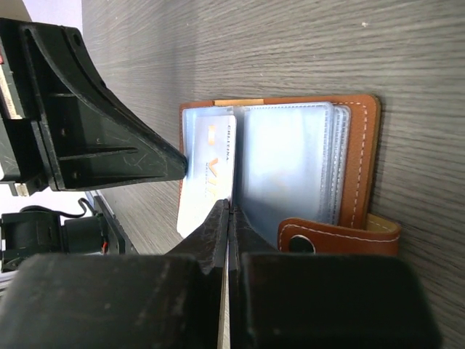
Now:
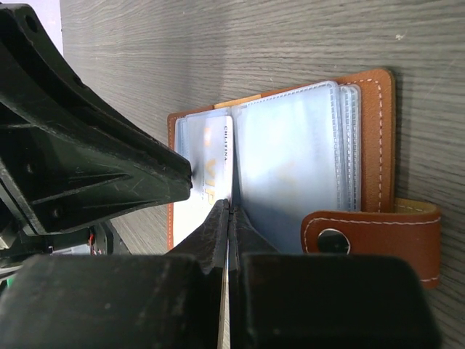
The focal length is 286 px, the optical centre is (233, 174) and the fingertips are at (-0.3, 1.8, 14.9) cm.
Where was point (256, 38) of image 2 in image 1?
[248, 40]
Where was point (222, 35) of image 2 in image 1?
[220, 40]
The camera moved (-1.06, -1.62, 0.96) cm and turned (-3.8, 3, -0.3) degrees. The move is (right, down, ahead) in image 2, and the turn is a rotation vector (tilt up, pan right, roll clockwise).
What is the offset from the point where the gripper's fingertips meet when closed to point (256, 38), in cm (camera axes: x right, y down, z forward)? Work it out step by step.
In image 1: (248, 40)
Lens distortion: small
Corrected for the turn = (248, 40) rotated by (3.8, -3, 0.3) degrees = (234, 16)
Shift in x = 234 - 256 = -22 px
Pixels from centre = 234 - 233 = 1 px
Depth = (focal length * move right - pixels from centre * move ahead) / shift = (286 * (-1.06) - 1 * 0.96) / (-22) = (-303.16 - 0.96) / (-22) = -304.12 / (-22) = 13.8 cm
Right of the camera = (x - centre x) * depth / focal length = (256 - 233) * 13.8 / 286 = 1.1 cm
Down from the camera = (y - centre y) * depth / focal length = (38 - 174) * 13.8 / 286 = -6.6 cm
Offset = (right, down, depth) - fingertips = (1.1, -6.6, 13.8) - (-0.3, 1.8, 14.9) = (1.4, -8.4, -1.1) cm
Between the fingers? no
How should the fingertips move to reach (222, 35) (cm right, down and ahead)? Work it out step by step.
In image 1: (220, 40)
Lens distortion: small
Corrected for the turn = (220, 40) rotated by (3.8, -3, 0.3) degrees = (205, 15)
Shift in y = 15 - 35 = -20 px
Pixels from centre = 15 - 174 = -159 px
Depth = (focal length * move down - pixels from centre * move ahead) / shift = (286 * (-1.62) - (-159) * 0.96) / (-20) = (-463.32 - (-152.64)) / (-20) = -310.68 / (-20) = 15.5 cm
Right of the camera = (x - centre x) * depth / focal length = (222 - 233) * 15.5 / 286 = -0.6 cm
Down from the camera = (y - centre y) * depth / focal length = (35 - 174) * 15.5 / 286 = -7.5 cm
Offset = (right, down, depth) - fingertips = (-0.6, -7.5, 15.5) - (-0.3, 1.8, 14.9) = (-0.3, -9.3, 0.6) cm
Between the fingers? no
